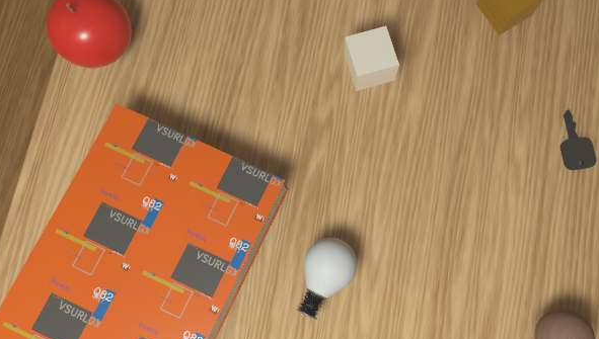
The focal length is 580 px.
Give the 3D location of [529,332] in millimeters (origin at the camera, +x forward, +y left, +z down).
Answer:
(419, -170, 121)

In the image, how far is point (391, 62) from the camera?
1.419 ft

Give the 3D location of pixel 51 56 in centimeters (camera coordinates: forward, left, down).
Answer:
(126.6, 52.5, -24.1)

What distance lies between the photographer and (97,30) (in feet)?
1.423

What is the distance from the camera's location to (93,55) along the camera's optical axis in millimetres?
442

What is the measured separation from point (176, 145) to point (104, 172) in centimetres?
5.4

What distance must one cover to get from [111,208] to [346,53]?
211mm

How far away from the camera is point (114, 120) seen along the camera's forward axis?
0.435 metres

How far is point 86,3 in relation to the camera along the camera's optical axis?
434 mm

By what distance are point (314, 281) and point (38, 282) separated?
0.191 meters

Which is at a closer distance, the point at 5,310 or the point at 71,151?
the point at 5,310

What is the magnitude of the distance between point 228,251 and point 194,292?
36mm

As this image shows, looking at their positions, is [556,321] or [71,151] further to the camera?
[71,151]

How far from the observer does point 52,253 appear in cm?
41.8

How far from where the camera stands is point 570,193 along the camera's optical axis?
0.437 m

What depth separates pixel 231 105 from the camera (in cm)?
46.9
